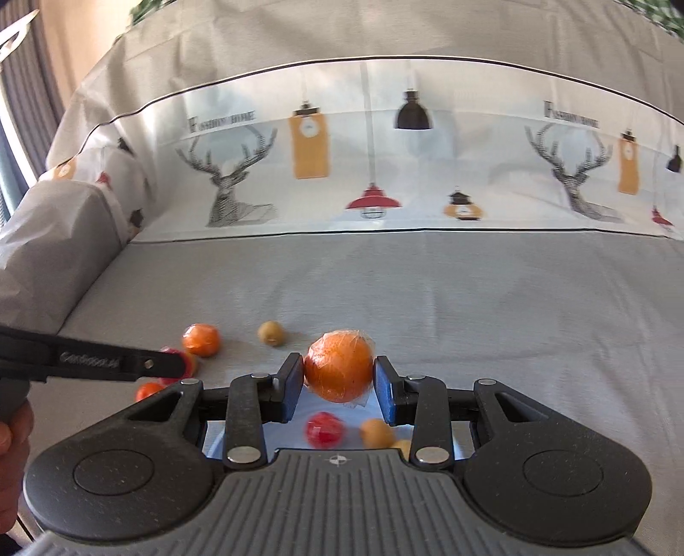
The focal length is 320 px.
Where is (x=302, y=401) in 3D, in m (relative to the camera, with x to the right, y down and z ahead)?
(-0.032, 0.098, 0.262)

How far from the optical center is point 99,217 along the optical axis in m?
0.40

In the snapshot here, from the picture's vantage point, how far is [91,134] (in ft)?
1.53

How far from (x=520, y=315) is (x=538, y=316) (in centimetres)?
2.3

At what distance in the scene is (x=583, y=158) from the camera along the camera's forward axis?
1.360 ft

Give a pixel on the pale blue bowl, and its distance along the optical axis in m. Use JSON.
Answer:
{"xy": [285, 434], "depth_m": 0.250}

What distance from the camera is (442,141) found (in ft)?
1.49

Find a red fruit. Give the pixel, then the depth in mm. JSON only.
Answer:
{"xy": [324, 429], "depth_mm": 232}

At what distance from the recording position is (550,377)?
254 mm

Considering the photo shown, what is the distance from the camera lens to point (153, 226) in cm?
52.3

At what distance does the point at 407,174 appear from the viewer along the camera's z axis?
0.49 meters

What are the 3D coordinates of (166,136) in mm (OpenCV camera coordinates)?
(-323, -281, 487)

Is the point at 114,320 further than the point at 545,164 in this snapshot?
No

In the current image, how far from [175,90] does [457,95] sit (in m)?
0.49

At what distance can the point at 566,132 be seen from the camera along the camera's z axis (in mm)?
402

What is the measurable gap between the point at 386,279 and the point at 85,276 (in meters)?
0.46

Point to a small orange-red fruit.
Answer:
[148,390]

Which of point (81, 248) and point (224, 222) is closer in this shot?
point (81, 248)

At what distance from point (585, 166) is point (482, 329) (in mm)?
413

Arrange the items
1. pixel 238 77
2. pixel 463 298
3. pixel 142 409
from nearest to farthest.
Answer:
pixel 142 409 < pixel 463 298 < pixel 238 77
